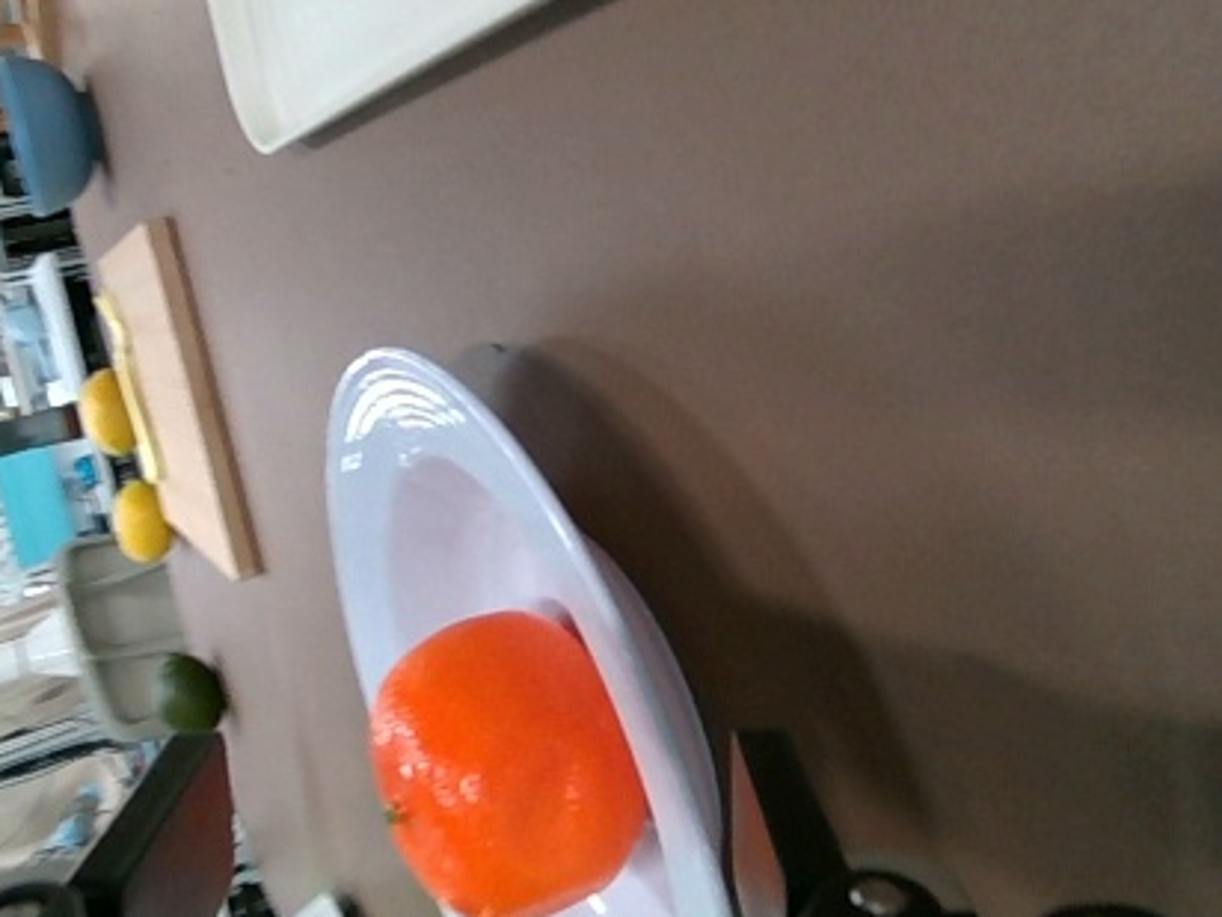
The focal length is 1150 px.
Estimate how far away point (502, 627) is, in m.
0.28
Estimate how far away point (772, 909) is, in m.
0.12
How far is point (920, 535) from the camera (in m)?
0.18
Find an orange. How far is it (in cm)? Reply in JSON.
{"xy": [511, 793], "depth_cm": 25.9}
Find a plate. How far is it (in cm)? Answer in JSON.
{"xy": [452, 532], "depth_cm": 33.3}
